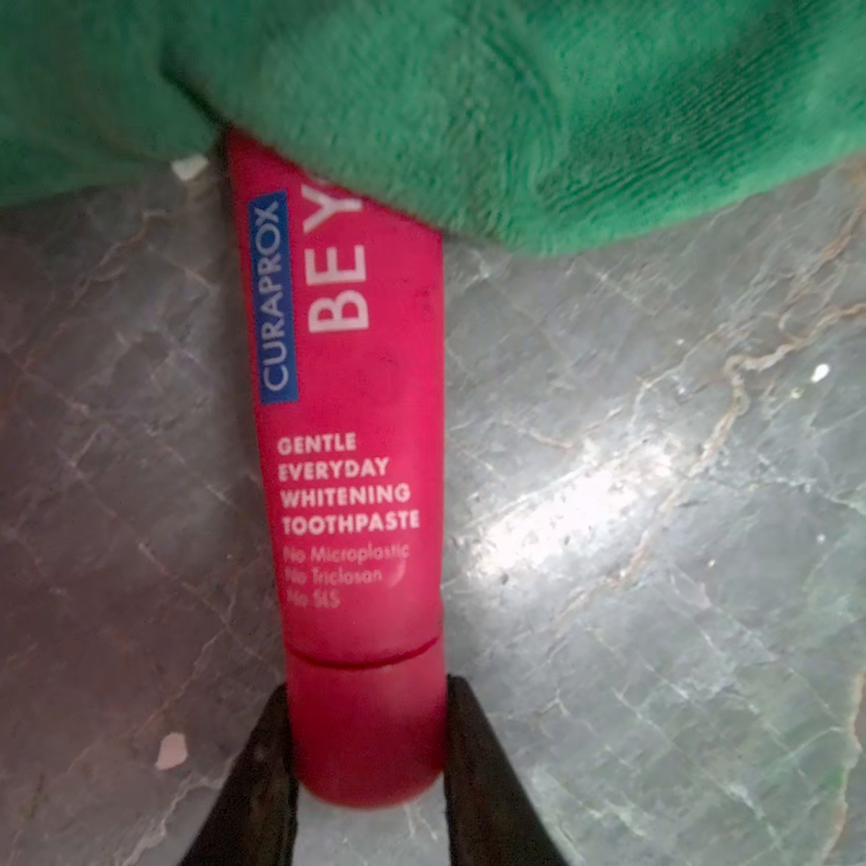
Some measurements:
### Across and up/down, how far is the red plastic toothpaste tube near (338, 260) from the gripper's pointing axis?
left 0.5 cm; up 7.6 cm

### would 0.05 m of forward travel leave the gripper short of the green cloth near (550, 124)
no

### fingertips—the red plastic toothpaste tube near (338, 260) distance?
7.8 cm

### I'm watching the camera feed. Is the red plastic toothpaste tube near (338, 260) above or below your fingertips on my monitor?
above

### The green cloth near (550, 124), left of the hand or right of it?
right

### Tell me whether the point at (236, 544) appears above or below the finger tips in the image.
above

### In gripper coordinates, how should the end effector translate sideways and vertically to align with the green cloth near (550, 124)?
right 3.1 cm; up 9.4 cm

